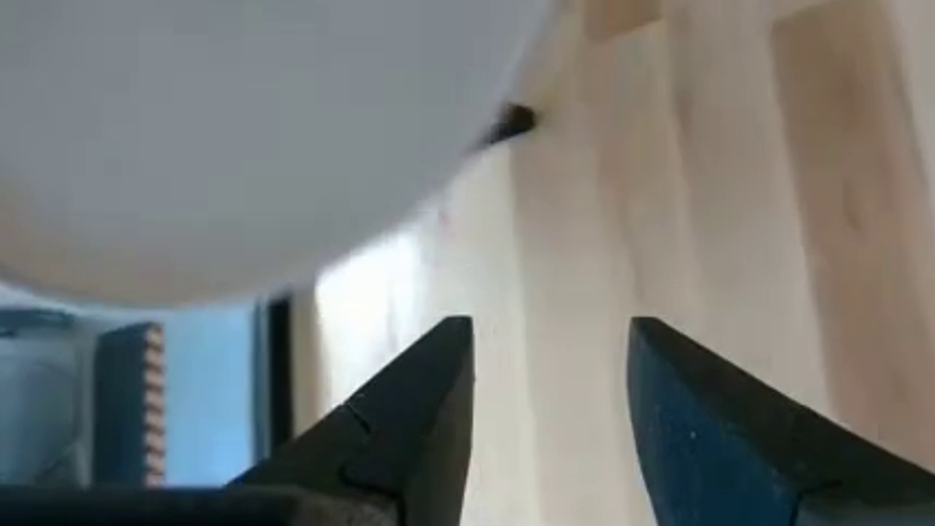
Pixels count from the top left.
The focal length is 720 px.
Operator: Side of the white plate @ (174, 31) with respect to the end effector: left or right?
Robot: Left.
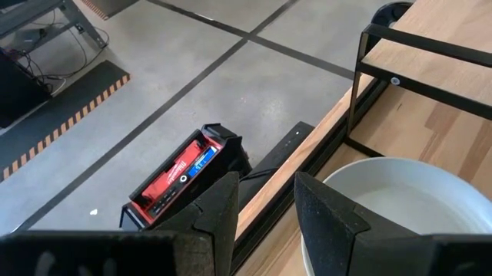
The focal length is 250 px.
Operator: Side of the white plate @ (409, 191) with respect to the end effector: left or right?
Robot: Right.
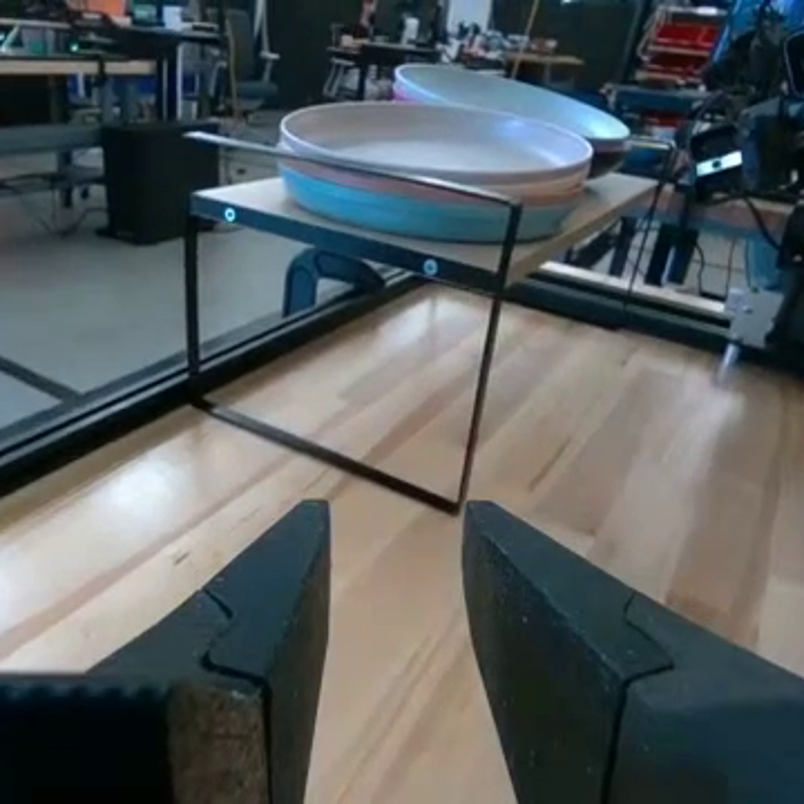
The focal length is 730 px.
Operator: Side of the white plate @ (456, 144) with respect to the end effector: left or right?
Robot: Right.
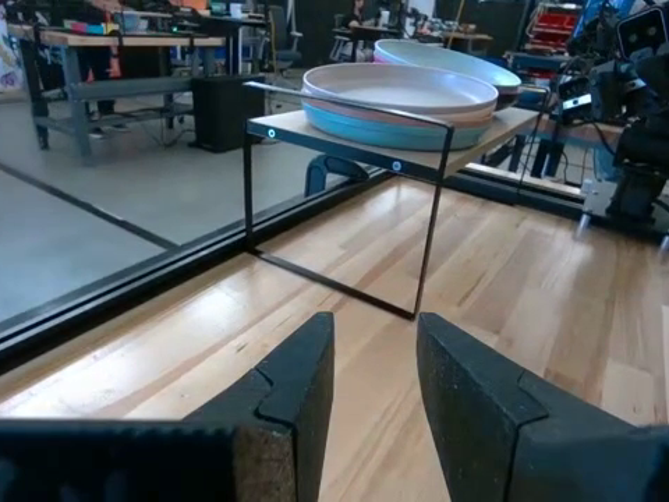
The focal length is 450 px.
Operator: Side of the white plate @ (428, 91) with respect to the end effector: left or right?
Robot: Right.
